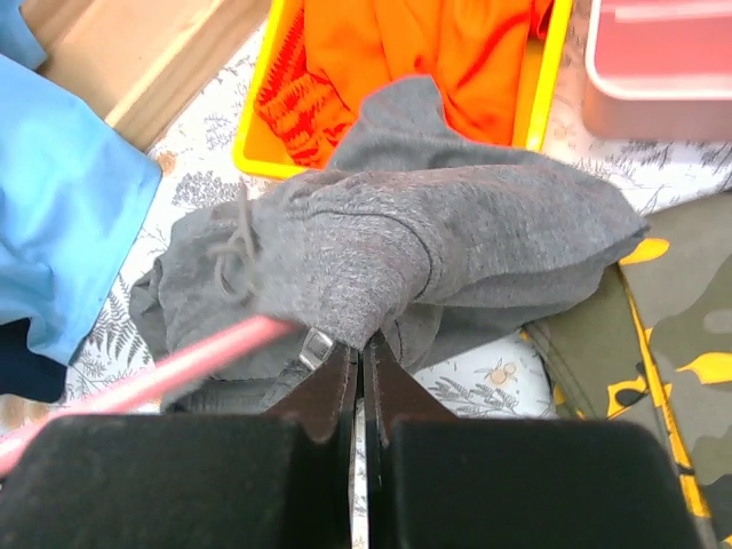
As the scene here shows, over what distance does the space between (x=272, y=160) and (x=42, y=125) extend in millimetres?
251

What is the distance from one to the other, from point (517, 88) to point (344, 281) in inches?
11.65

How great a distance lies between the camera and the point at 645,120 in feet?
0.994

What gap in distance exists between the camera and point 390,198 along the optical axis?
156 millimetres

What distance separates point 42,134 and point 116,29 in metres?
0.173

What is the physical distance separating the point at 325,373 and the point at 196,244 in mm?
284

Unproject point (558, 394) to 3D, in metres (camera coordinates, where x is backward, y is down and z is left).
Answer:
(-0.310, 0.079, -0.133)

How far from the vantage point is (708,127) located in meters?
0.299

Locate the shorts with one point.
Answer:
(458, 240)

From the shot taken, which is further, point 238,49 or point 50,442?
point 238,49

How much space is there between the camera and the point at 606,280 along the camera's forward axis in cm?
31.0

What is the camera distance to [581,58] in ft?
1.196

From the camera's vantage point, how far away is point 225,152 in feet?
1.519

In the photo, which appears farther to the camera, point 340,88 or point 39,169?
point 39,169

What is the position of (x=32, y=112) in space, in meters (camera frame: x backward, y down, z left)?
(-0.446, -0.167, 0.335)

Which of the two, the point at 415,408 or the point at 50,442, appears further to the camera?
the point at 415,408

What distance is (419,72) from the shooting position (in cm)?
35.1

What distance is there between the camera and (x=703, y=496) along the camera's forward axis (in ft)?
0.875
